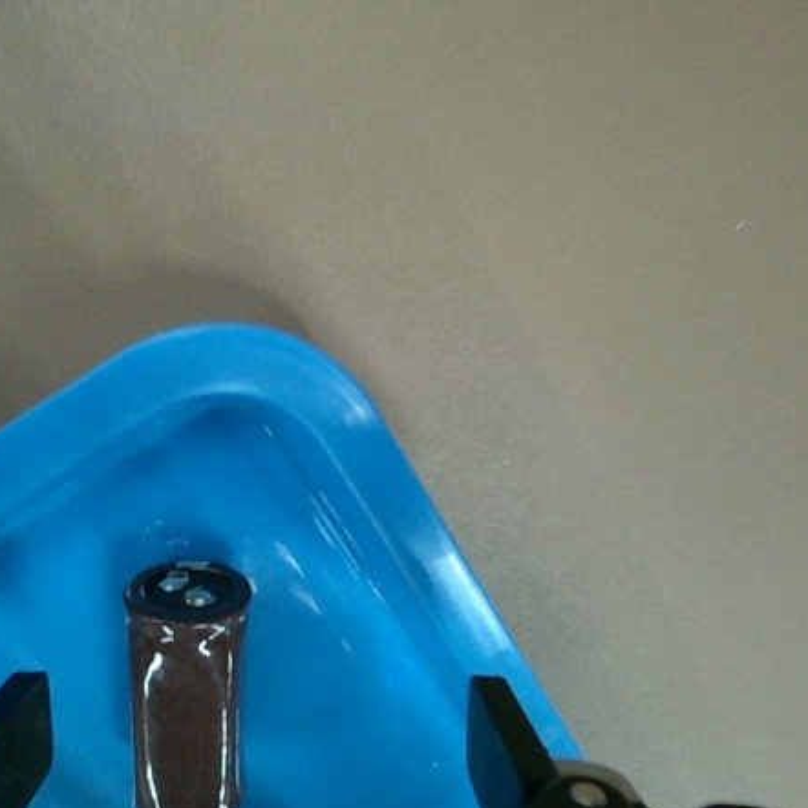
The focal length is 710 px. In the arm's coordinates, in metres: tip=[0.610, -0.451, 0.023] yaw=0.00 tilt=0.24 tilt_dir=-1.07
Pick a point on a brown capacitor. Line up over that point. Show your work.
Brown capacitor: at (185, 695)
Spot straight below the gripper: (252, 645)
Error right in the picture: about -0.016 m
Error up in the picture: about 0.005 m, after correcting for the viewing angle (in raw pixels, the point is below the landing spot)
Picture right, in the arm's axes = (cos(yaw), sin(yaw)) = (cos(0.00), sin(0.00)) = (1.000, 0.000)
Picture up, in the arm's axes = (-sin(yaw), cos(yaw)) = (0.000, 1.000)
Move = error right * picture right + error up * picture up = -0.016 * (1.000, 0.000) + 0.005 * (0.000, 1.000) = (-0.016, 0.005) m
Target = tip + move = (0.610, -0.451) + (-0.016, 0.005) = (0.594, -0.446) m
Distance to move = sqrt((-0.016)^2 + 0.005^2) = 0.017 m
Lined up already (within 0.02 m)? 0.017 < 0.02, so yes
